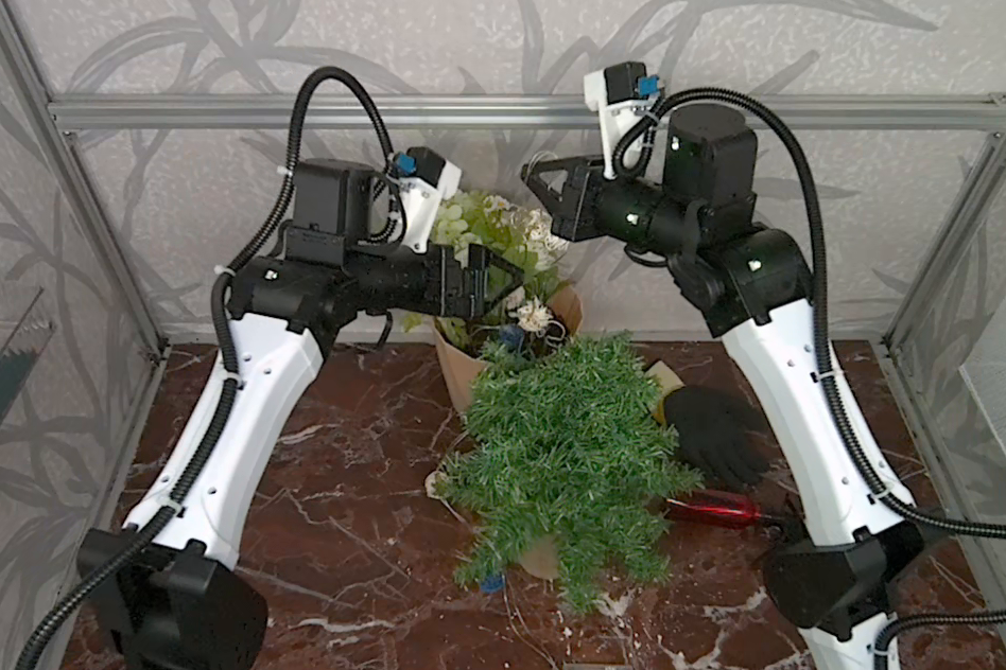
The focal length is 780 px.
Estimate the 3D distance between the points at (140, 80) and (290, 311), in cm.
56.9
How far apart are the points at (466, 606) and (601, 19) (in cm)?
71.2
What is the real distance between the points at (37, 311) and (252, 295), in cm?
32.0
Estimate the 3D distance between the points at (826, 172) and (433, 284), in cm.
65.7
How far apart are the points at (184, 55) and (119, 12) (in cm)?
7.7
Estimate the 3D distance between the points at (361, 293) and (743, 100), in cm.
35.9
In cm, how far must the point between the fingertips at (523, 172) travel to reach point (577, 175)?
10.6
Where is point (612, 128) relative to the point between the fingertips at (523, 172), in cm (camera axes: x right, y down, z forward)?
7.3, -1.3, -8.1
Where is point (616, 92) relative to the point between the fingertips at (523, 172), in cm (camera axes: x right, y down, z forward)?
7.4, -4.0, -9.1
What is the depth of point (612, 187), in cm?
67.4
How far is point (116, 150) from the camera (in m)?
1.020
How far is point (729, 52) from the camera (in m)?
0.933
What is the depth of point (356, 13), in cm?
89.2
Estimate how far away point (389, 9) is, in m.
0.891
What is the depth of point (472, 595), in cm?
95.6
